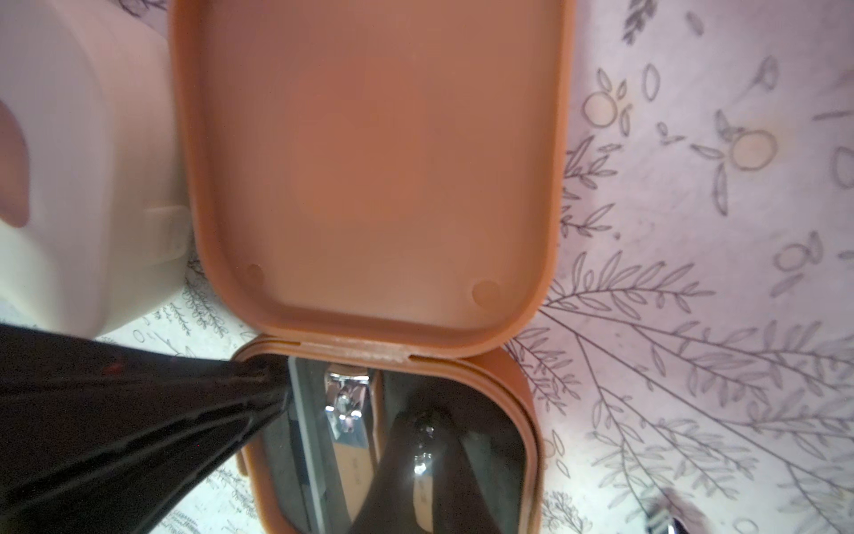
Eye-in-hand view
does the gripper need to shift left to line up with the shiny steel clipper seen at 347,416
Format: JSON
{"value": true}
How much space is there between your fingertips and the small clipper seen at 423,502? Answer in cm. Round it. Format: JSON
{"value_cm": 3}
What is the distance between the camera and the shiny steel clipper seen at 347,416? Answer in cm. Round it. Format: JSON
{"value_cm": 10}
